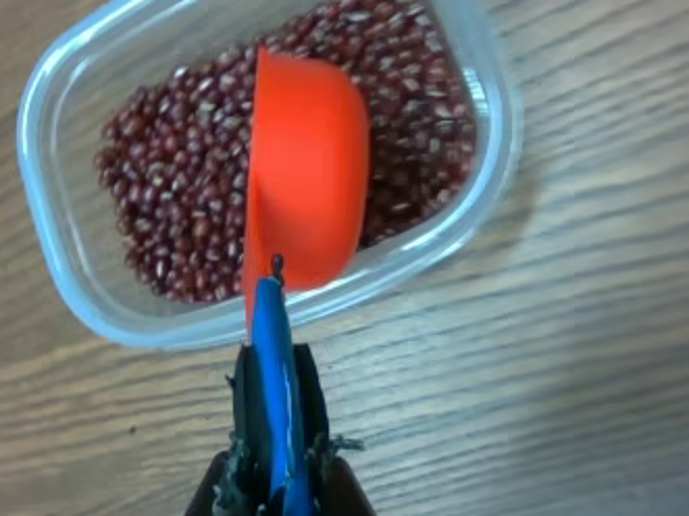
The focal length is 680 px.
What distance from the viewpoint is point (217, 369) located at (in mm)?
287

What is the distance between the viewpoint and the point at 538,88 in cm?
25.4

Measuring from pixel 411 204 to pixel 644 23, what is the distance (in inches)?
4.22

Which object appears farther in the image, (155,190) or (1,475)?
(1,475)

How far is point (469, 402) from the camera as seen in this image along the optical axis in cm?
26.0

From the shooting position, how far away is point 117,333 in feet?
0.71

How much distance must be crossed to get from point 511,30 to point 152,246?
15.7 centimetres

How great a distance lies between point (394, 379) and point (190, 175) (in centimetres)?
11.2

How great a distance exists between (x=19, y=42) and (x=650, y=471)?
0.33 metres

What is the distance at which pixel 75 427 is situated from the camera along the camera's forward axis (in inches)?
12.08

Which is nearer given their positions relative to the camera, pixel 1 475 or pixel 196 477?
pixel 196 477

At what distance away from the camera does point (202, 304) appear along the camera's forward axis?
0.815ft

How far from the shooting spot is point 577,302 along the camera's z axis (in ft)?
0.82

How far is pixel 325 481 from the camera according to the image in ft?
0.27

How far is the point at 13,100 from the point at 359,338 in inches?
8.04

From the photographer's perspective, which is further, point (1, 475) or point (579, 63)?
point (1, 475)

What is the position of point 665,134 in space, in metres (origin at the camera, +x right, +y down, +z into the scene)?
(0.112, -0.043, 0.242)

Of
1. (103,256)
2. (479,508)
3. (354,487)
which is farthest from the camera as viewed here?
(479,508)

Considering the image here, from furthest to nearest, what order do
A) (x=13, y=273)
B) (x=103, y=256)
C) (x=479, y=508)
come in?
(x=13, y=273) → (x=479, y=508) → (x=103, y=256)

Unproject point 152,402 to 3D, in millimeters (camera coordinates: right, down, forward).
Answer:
(-85, 64, 296)

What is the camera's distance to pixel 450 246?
195 millimetres

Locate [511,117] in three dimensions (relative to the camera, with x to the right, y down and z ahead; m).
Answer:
(0.046, -0.039, 0.188)

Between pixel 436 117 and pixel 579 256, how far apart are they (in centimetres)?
7.5
